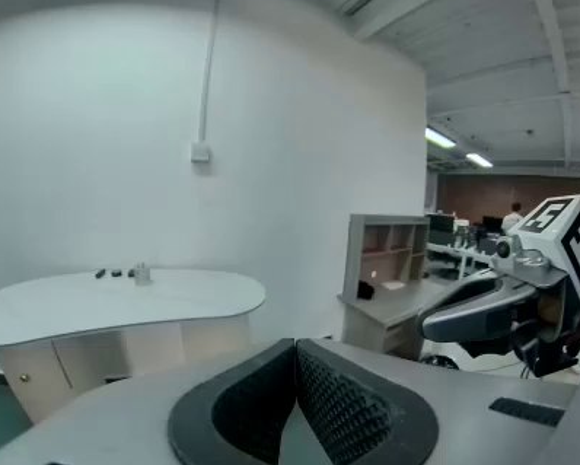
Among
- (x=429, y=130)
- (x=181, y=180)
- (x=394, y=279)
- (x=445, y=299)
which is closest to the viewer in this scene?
(x=445, y=299)

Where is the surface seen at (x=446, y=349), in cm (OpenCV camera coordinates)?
(156.4, 116.4, 177.9)

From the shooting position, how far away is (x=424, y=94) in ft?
5.769

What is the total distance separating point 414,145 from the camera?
5.770ft

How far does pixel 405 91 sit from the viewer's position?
1625mm

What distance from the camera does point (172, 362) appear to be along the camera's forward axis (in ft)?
3.624

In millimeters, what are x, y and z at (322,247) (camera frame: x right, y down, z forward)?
(219, 98, 1458)

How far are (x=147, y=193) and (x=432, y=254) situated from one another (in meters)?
4.857

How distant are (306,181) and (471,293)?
1197 millimetres

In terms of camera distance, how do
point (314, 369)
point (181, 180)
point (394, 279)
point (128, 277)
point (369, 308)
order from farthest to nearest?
point (394, 279)
point (369, 308)
point (181, 180)
point (128, 277)
point (314, 369)

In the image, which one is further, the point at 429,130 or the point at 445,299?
the point at 429,130

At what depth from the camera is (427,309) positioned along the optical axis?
0.623 feet

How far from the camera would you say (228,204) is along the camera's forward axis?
3.735ft

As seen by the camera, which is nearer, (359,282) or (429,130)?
(359,282)

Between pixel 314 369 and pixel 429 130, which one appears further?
pixel 429 130

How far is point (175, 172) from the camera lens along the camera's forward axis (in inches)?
39.20

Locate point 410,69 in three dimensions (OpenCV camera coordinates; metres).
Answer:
(1.121, -1.523, 1.627)

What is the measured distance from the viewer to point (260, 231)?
1.241 metres

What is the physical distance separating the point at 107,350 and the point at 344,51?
2.425 meters

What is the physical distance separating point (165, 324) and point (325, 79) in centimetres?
157.5

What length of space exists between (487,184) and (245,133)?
600.1 centimetres

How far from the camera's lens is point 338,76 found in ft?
4.277

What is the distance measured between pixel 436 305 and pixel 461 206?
6.340 metres
